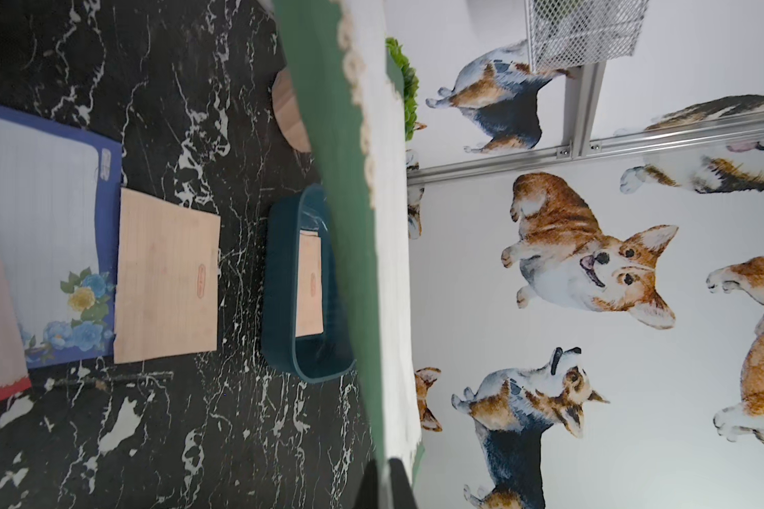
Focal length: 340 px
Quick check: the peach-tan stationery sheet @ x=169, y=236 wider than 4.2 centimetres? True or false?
true
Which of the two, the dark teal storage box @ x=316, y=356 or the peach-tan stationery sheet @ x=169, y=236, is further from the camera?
dark teal storage box
